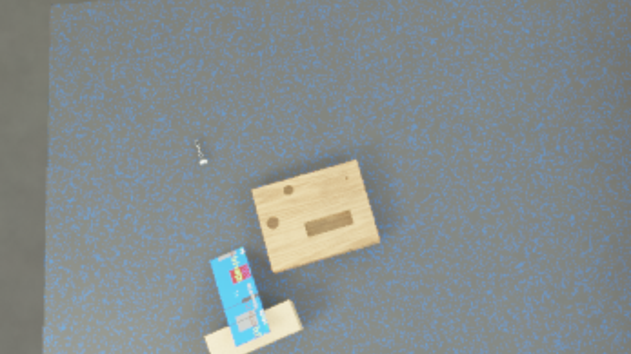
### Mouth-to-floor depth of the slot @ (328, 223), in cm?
2.1

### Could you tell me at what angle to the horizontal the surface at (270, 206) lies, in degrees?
0

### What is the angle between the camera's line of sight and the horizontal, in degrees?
78

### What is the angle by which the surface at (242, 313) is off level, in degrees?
22

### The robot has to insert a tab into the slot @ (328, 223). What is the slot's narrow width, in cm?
1.9

